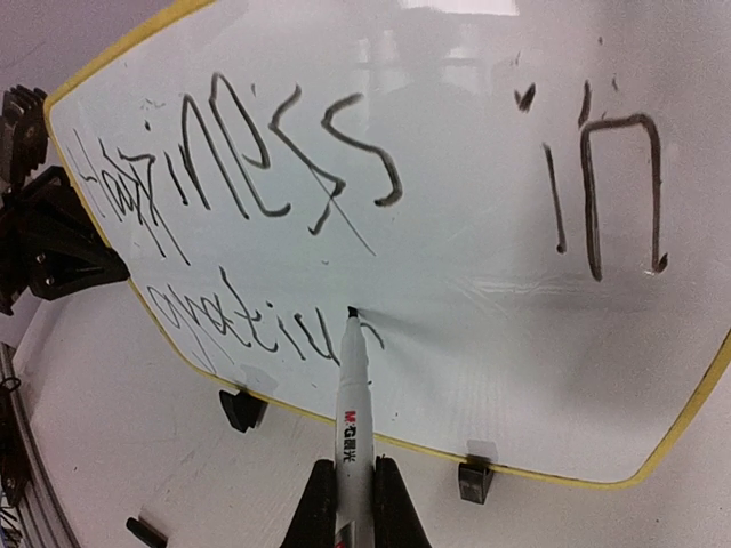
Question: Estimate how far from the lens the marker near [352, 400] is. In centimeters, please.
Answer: 10.3

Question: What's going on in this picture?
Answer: A gripper is holding a white marker against a yellow-edged whiteboard with dark handwriting on it, while another black gripper is visible at the left.

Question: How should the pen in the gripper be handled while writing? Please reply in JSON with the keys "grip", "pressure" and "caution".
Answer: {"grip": "hold the barrel firmly so it does not slip or twist", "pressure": "press the tip lightly against the surface", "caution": "lift the tip before moving to a new stroke"}

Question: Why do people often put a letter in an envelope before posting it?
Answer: An envelope keeps the letter private and protects it on its way.

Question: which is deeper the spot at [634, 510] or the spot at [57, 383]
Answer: spot at [57, 383]

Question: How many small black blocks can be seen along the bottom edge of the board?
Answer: There are two small black blocks along the bottom edge.

